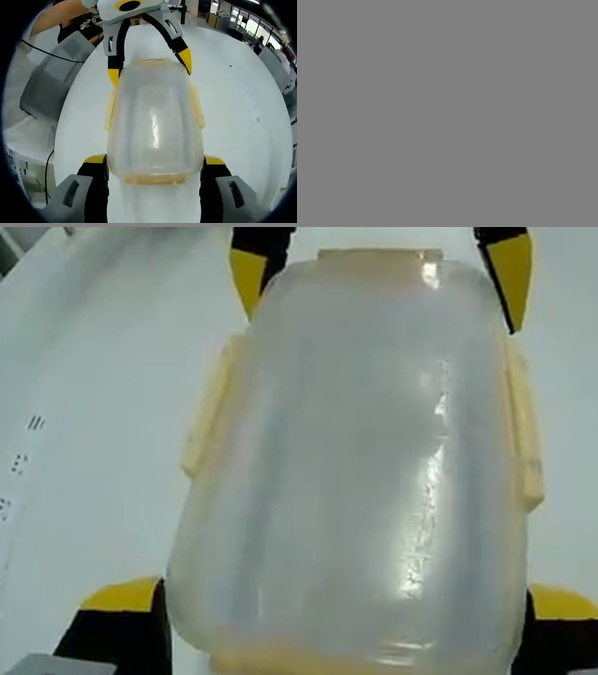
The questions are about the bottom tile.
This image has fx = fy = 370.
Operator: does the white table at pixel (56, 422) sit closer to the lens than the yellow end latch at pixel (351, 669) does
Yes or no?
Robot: no
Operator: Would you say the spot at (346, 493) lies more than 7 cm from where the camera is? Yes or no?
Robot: yes
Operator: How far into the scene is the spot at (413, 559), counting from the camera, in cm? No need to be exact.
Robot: 9 cm
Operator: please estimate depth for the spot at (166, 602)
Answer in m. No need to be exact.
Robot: 0.10 m
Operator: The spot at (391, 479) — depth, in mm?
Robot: 102 mm
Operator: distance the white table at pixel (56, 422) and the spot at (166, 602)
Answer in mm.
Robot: 246 mm
